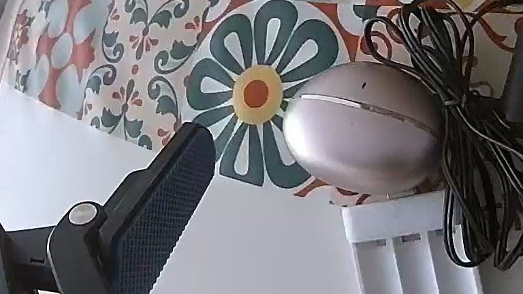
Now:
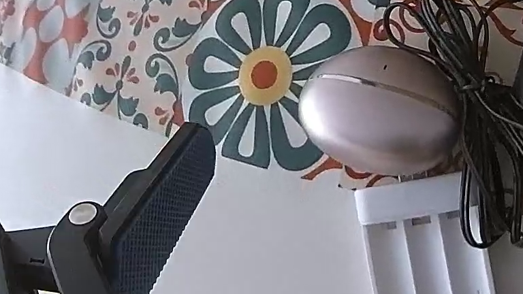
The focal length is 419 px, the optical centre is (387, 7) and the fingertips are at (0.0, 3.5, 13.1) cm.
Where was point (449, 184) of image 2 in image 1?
[435, 202]
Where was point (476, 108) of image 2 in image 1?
[459, 124]
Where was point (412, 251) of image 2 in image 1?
[402, 268]
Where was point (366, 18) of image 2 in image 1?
[353, 31]
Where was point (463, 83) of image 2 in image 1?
[445, 98]
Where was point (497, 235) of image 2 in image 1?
[486, 254]
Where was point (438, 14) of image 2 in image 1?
[419, 27]
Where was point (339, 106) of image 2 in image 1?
[322, 127]
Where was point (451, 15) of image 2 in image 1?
[430, 29]
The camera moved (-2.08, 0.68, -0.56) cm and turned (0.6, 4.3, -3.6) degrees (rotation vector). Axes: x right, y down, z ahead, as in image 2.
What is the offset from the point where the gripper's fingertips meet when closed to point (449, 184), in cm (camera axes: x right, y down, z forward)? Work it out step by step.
Match in image 1: (435, 202)
Lens distortion: large, but it has little effect on this depth
Without the rotation = (435, 202) rotated by (-0.6, -4.3, 3.6) degrees = (391, 208)
Parallax in x = 391 - 449 = -58 px
Pixels from centre = 391 - 387 = 4 px
Depth = (focal length · move right - pixels from centre · move ahead) / parallax = (419 · (-2.08) - 4 · (-0.56)) / (-58) = (-871.52 - (-2.24)) / (-58) = -869.28 / (-58) = 15.0 cm
Right of the camera ≈ 2.4 cm
Down from the camera ≈ 6.8 cm
From the fingertips = (right, down, depth) - fingertips = (2.4, 6.8, 15.0) - (0.0, 3.5, 13.1) = (2.4, 3.3, 1.9) cm
Would closing now pinch that exact spot? no
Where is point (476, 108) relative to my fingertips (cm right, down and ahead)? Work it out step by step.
Match in image 1: (459, 124)
Lens distortion: small
Without the rotation = (459, 124) rotated by (-0.6, -4.3, 3.6) degrees = (420, 131)
Parallax in x = 420 - 476 = -56 px
Pixels from centre = 420 - 387 = 33 px
Depth = (focal length · move right - pixels from centre · move ahead) / parallax = (419 · (-2.08) - 33 · (-0.56)) / (-56) = (-871.52 - (-18.48)) / (-56) = -853.04 / (-56) = 15.2 cm
Right of the camera ≈ 3.3 cm
Down from the camera ≈ 3.8 cm
From the fingertips = (right, down, depth) - fingertips = (3.3, 3.8, 15.2) - (0.0, 3.5, 13.1) = (3.3, 0.3, 2.1) cm
Would closing now pinch that exact spot? no
